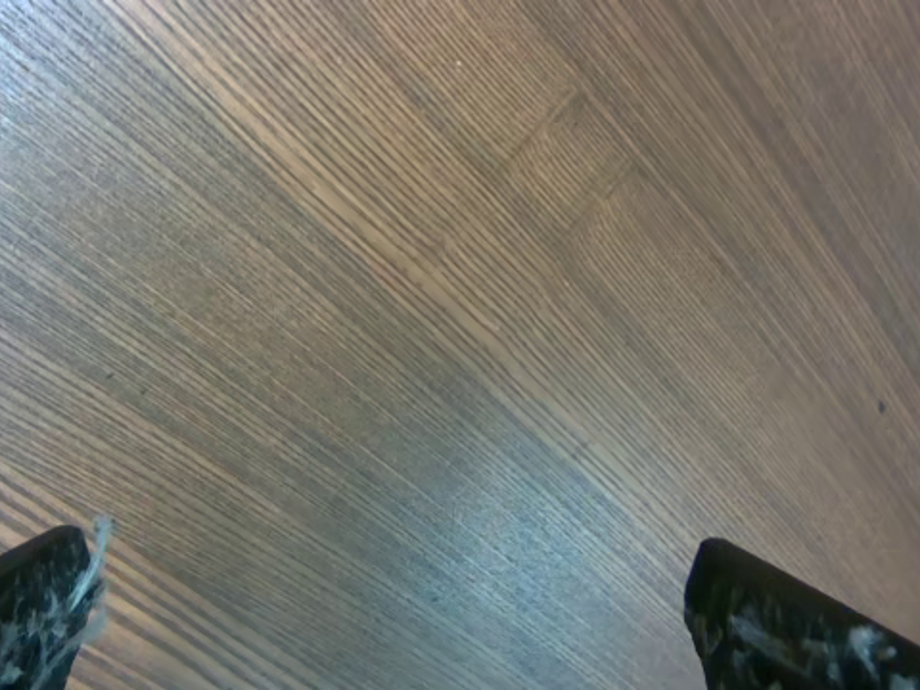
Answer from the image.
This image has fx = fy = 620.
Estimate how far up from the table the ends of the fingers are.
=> The drop is 120 mm.
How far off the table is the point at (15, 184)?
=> It's 0 mm up.
